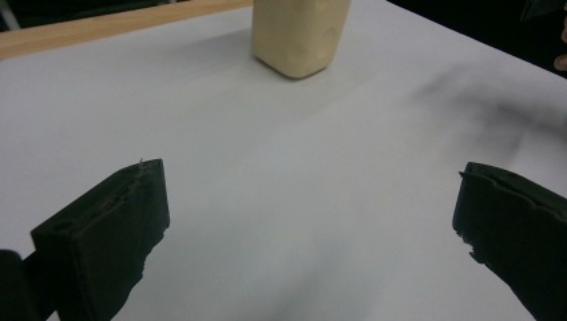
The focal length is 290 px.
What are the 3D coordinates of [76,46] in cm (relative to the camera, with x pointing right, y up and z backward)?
(-21.9, 12.2, -30.5)

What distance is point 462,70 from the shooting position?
1.372 ft

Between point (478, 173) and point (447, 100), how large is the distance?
323mm

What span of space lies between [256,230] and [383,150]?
147 millimetres

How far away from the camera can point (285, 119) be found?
11.01 inches

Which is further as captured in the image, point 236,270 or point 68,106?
point 68,106

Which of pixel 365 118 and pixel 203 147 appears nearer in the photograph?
pixel 203 147

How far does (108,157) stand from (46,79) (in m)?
0.12

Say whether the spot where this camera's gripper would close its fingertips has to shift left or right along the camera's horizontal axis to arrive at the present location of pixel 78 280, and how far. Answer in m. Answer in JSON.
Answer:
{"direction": "left", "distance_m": 0.049}

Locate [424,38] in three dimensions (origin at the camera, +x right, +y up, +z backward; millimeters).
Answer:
(233, 203, -477)

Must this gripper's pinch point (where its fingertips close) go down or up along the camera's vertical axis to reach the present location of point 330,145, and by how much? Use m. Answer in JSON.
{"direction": "up", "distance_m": 0.022}

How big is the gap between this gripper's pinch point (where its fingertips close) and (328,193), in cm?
11.9

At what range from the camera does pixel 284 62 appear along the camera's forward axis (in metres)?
0.31

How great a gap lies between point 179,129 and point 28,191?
10.9 cm

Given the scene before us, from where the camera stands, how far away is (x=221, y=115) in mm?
268

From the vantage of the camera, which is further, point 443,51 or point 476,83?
point 443,51

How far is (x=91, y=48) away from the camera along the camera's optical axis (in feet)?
1.01

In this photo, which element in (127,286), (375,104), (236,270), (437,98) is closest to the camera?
(127,286)

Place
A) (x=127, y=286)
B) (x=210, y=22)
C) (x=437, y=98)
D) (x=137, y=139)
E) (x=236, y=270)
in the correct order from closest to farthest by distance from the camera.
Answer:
(x=127, y=286) → (x=236, y=270) → (x=137, y=139) → (x=437, y=98) → (x=210, y=22)

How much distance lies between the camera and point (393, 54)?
1.370 feet

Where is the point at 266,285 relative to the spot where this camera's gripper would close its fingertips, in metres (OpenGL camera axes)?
(-0.020, -0.067, -0.060)

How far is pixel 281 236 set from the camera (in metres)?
0.20

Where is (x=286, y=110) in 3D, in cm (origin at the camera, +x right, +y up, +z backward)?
(0.3, 5.0, -29.0)

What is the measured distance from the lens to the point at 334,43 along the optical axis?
327 mm

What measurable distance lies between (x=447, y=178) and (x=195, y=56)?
11.38 inches

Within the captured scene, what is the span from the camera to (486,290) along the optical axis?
19.4 centimetres

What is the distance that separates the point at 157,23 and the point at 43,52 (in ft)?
0.52
